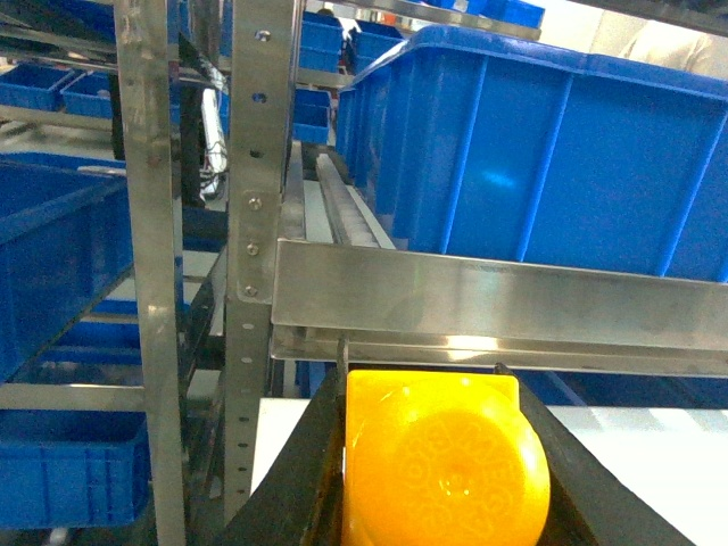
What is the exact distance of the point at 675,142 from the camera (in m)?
0.342

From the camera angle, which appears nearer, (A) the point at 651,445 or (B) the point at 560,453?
(B) the point at 560,453

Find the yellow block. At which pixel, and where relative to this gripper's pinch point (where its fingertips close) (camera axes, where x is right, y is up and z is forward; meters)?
(445, 466), offset (0.001, -0.003, -0.037)

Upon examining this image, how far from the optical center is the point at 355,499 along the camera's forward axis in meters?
0.066

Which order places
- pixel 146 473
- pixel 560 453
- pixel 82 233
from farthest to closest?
pixel 146 473
pixel 82 233
pixel 560 453

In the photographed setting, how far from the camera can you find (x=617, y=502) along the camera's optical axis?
0.207ft

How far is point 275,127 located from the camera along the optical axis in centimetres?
37.8

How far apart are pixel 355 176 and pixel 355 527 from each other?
69.1cm

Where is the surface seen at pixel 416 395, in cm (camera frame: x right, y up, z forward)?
(0.7, -1.7, 6.9)

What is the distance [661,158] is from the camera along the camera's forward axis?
34.5cm

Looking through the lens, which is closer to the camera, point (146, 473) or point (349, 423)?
point (349, 423)

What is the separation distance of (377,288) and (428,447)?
0.313 m

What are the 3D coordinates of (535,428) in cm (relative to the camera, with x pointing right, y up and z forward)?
(2.6, -2.3, 7.3)

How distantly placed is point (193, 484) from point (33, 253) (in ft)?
1.317

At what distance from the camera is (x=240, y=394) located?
0.467 m

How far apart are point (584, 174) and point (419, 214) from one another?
12.7 centimetres

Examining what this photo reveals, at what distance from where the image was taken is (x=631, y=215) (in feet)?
1.191

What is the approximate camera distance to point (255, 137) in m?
0.377
